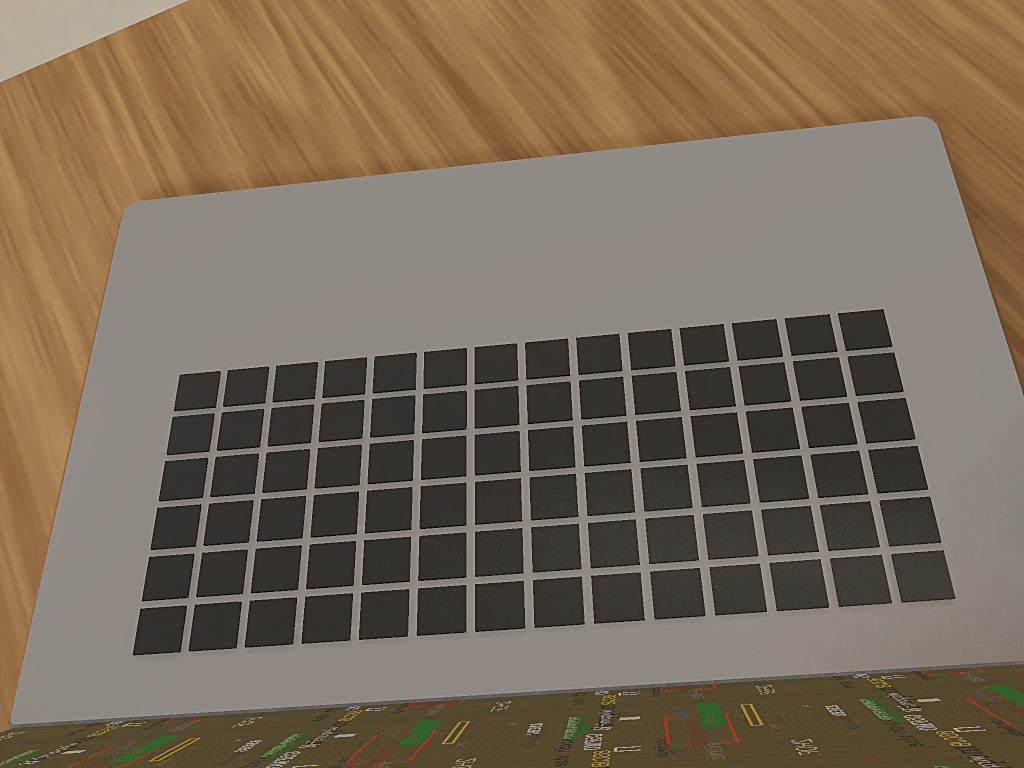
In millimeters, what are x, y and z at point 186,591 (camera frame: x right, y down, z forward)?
(-110, 70, 388)

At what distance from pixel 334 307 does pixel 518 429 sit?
9.5cm

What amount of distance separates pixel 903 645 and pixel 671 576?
0.072 metres

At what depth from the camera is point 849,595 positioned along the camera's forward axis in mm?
357

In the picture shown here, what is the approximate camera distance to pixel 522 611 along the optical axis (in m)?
0.368

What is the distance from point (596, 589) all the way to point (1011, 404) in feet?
0.505

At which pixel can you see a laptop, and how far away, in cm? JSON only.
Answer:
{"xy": [545, 473], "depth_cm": 39.6}

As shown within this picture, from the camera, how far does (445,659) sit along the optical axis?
1.193 feet

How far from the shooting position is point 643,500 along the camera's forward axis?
1.260 ft

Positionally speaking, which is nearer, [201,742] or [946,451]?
[201,742]

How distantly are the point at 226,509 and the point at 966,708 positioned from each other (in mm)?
248

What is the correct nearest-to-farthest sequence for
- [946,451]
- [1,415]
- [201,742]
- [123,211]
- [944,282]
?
1. [201,742]
2. [946,451]
3. [944,282]
4. [1,415]
5. [123,211]

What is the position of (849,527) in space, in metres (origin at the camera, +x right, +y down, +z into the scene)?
(0.108, 0.046, 0.369)

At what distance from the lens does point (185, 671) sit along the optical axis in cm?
37.3

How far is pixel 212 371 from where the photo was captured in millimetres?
439

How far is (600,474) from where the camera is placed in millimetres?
391

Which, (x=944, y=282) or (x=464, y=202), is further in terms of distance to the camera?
(x=464, y=202)

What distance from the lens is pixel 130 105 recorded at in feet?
1.804
